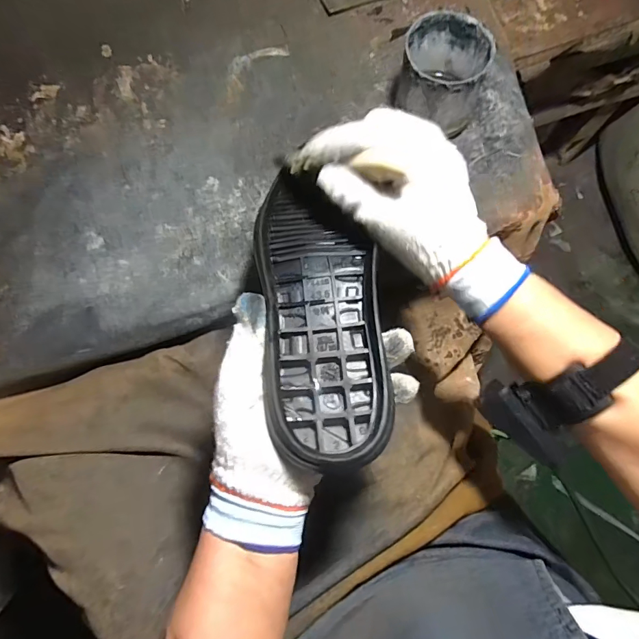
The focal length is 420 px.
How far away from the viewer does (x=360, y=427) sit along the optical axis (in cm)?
28.1

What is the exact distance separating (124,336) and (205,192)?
0.609 feet

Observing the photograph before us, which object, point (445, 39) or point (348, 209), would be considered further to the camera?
point (445, 39)

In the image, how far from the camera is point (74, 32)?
56.0cm

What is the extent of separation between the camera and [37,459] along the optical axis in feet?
1.32

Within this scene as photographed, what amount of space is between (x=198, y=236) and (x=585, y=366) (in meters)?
0.38

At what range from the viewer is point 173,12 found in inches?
22.26

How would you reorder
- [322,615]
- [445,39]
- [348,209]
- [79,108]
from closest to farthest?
1. [348,209]
2. [322,615]
3. [445,39]
4. [79,108]

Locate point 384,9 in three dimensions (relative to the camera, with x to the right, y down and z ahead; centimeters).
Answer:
(8.6, -40.7, 55.2)

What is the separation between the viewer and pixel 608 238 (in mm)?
1042

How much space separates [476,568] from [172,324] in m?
0.35

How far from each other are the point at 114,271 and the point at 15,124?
249 mm

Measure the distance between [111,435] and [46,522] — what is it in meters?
0.09

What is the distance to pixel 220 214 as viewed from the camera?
18.56 inches

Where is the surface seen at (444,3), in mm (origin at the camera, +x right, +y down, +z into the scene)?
(165, -418, 553)

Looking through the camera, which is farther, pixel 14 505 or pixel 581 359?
pixel 14 505

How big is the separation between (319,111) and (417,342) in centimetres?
31.9

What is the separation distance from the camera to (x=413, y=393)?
0.28 meters

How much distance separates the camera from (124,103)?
51.7 cm

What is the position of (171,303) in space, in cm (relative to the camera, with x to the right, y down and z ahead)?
(-15.7, -1.8, 44.5)

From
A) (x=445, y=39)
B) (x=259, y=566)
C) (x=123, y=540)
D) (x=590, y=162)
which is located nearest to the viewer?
(x=259, y=566)

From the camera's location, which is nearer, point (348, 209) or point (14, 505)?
point (348, 209)

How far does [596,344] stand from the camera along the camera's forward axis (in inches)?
11.30
